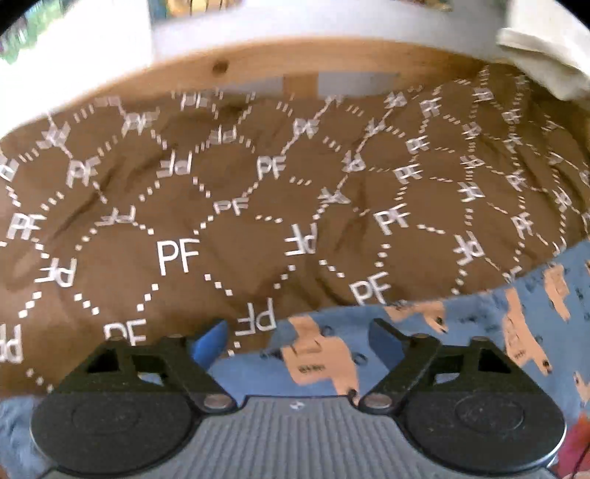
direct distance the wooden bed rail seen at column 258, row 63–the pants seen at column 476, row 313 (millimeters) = 368
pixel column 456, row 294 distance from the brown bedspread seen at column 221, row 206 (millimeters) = 214
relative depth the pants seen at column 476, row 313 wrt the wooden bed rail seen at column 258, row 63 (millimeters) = -103
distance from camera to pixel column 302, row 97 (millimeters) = 337
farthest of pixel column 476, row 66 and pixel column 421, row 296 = pixel column 476, row 66
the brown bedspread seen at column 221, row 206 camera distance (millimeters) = 229
